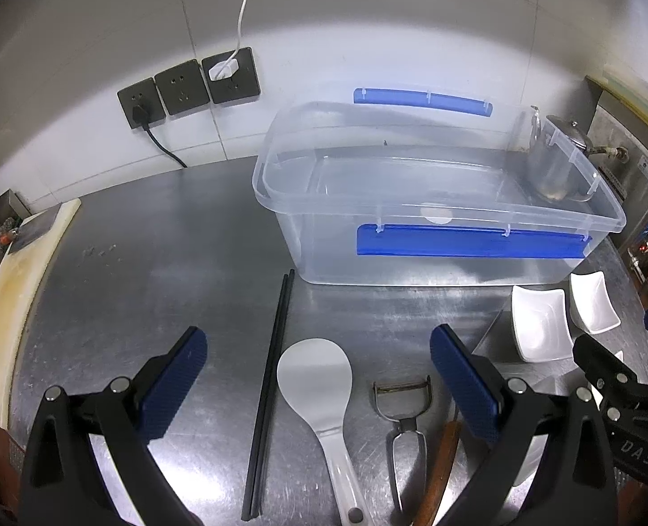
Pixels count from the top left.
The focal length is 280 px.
Locate the table and estimate the distance from the camera (cm).

(x=184, y=243), 36.0 cm

If I'm looking through this camera, how far away is the spot at pixel (x=258, y=308)? Answer in cm.

29.6 cm

is the camera less than 53 cm away from the spot at pixel (x=378, y=292)
Write 1 for yes and 0 for no.

1

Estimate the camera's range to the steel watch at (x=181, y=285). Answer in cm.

I can't see the steel watch here.

